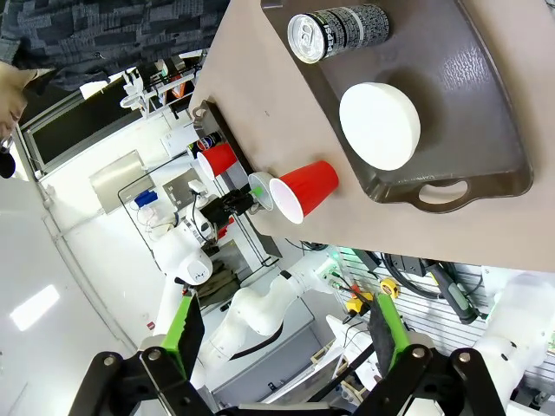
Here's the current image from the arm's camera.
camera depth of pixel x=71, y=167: 325.2 cm
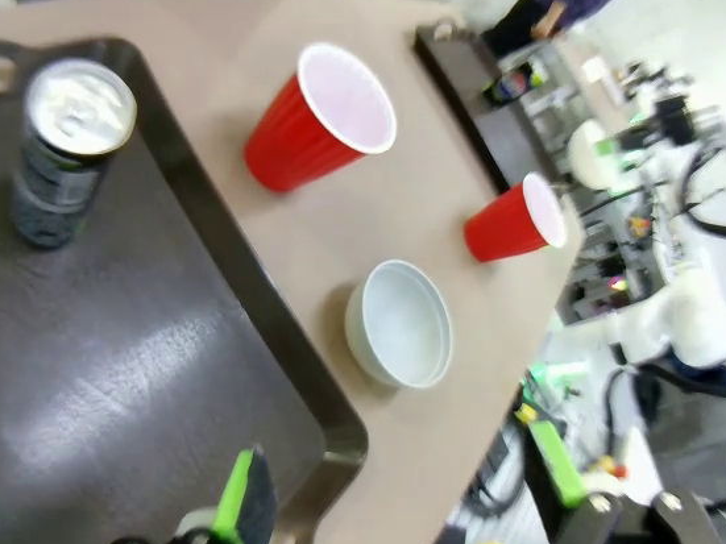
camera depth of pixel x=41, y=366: 22.6 cm
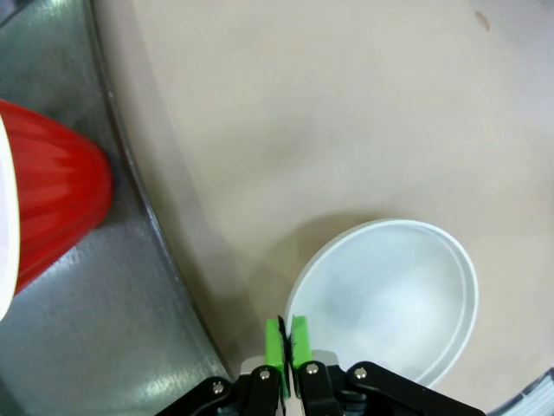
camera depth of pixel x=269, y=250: 18.4 cm
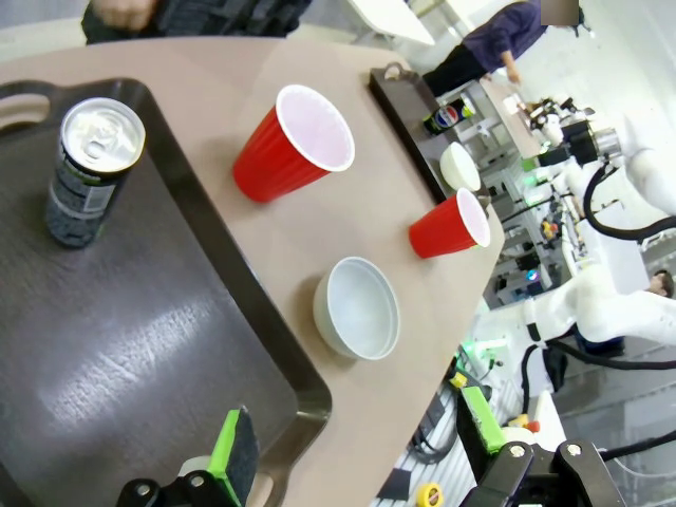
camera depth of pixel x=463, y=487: 74.9 cm
